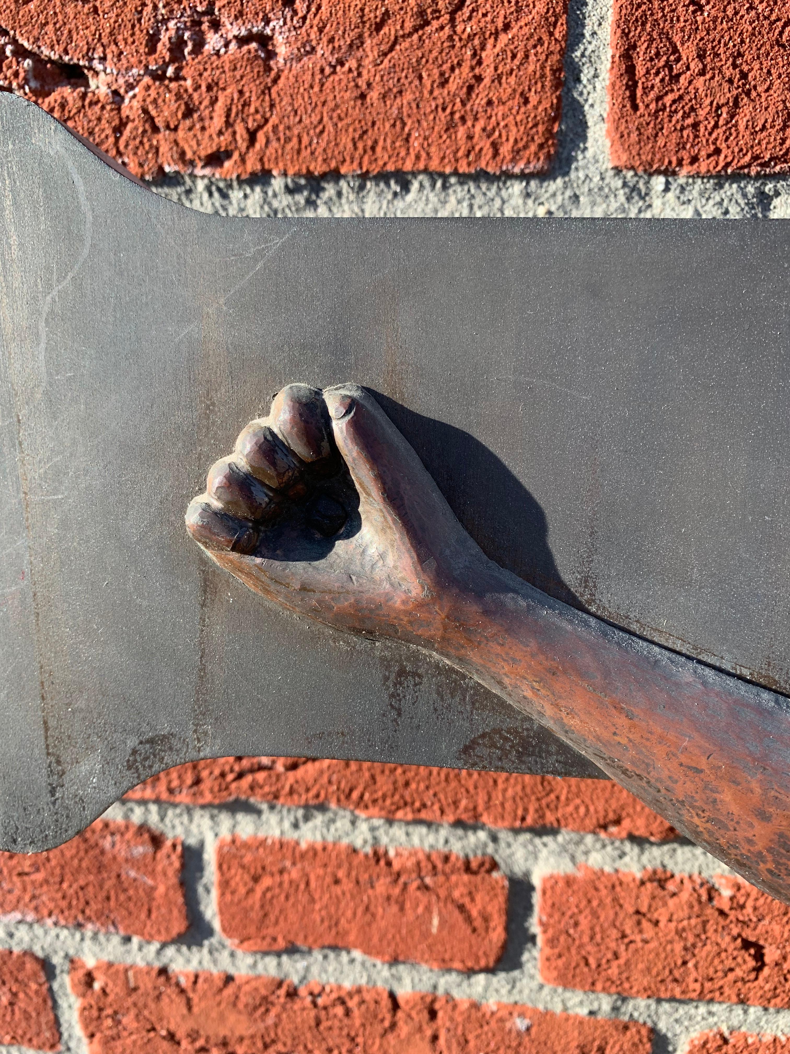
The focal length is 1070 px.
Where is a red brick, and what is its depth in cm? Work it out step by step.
Location: (410, 796)
Endpoints: (136, 787), (675, 834)
Size in pixels = √((675 - 136)² + (834 - 787)²) = 541 px
Real size ≈ 20.0 cm
Distance = focal length × real size / size in pixels = 1070 × 20.0 / 541 = 39.6 cm
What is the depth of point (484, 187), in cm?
36.1
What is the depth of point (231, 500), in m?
0.303
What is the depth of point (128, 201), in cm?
32.2
